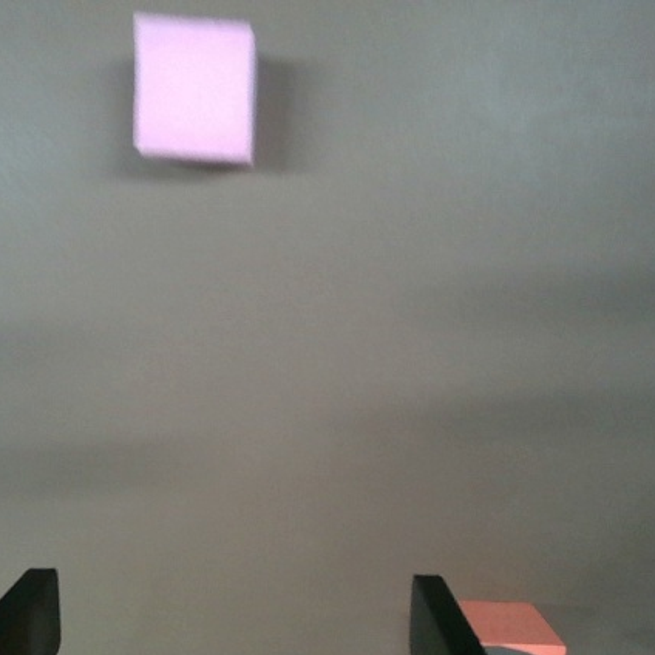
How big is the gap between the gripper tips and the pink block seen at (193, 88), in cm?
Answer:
25.4 cm.
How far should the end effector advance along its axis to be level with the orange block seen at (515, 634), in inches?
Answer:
9.5 in.
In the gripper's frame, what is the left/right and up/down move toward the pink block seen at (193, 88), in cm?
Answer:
Left 3.1 cm / up 19.7 cm.
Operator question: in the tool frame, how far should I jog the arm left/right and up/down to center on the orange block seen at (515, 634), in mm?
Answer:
Right 179 mm / down 139 mm.
